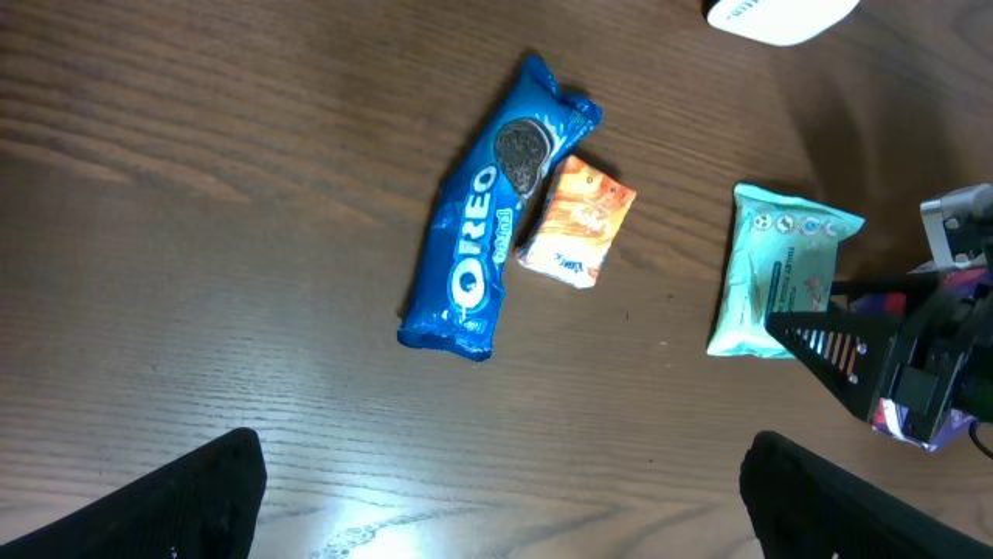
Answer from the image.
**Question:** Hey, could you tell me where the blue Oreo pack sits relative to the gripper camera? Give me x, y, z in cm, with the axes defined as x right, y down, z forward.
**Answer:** (2.6, -9.6, 30.5)

